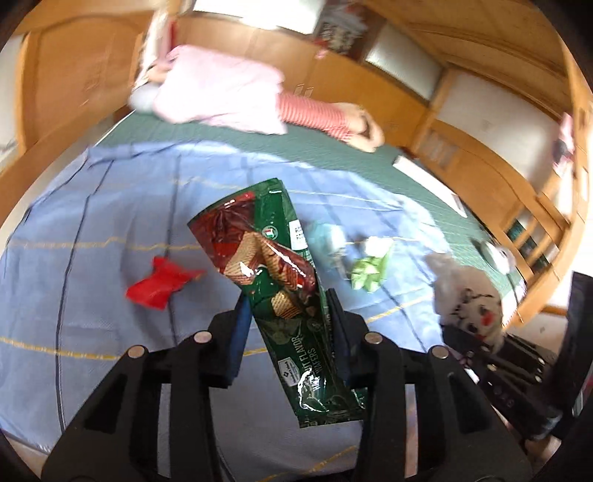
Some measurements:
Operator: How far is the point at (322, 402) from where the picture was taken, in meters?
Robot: 0.092 meters or so.
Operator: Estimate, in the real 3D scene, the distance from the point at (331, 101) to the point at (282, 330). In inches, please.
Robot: About 58.8 inches.
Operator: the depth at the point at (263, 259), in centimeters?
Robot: Approximately 10.2 centimeters.
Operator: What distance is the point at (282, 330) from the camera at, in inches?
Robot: That's 4.1 inches.
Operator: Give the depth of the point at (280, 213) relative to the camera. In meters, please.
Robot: 0.109 meters, roughly.
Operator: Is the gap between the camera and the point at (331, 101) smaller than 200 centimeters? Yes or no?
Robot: yes
